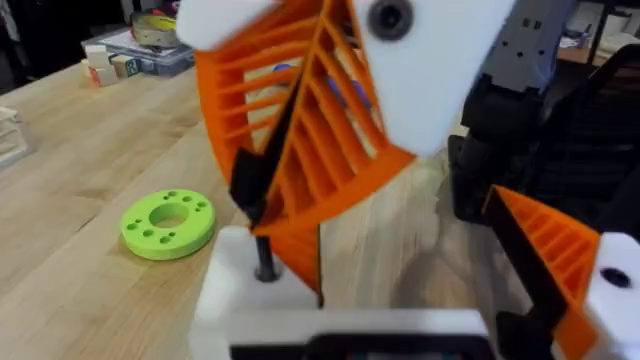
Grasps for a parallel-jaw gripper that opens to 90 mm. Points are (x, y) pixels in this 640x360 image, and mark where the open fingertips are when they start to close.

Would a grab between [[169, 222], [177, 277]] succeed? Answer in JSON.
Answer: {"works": true}

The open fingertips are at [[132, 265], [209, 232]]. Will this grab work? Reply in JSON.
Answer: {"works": false, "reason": "finger_hits_object"}

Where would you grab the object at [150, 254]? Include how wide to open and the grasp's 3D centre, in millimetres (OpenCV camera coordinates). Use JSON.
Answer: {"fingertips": [[117, 245], [215, 241]], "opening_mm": 90, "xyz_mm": [-146, 58, 356]}

